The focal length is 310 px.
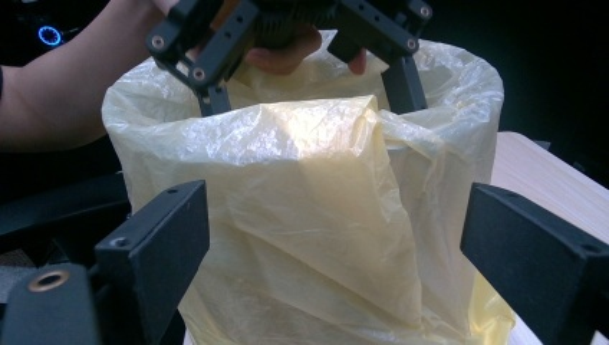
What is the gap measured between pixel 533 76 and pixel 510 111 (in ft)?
0.535

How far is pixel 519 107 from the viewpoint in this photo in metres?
1.418

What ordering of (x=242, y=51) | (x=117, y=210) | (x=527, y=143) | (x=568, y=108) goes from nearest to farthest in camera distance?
(x=242, y=51)
(x=117, y=210)
(x=527, y=143)
(x=568, y=108)

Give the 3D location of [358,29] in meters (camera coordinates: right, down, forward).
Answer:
(0.029, -0.077, 0.167)

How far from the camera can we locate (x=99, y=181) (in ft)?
1.511

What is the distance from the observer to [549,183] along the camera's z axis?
0.487m

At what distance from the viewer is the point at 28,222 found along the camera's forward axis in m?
0.401

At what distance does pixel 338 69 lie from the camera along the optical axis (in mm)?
218

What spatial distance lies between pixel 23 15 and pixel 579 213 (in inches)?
56.40

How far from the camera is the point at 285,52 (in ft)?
0.630

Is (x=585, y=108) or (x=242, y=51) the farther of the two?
(x=585, y=108)

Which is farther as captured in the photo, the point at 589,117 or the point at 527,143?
the point at 589,117

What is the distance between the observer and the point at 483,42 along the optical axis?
1.199 m

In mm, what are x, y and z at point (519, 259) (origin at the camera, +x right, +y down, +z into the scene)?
(52, 21, 75)

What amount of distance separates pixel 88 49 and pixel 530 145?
70.1 centimetres

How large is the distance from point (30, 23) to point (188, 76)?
1.203m

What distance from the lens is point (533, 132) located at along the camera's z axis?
1526 millimetres
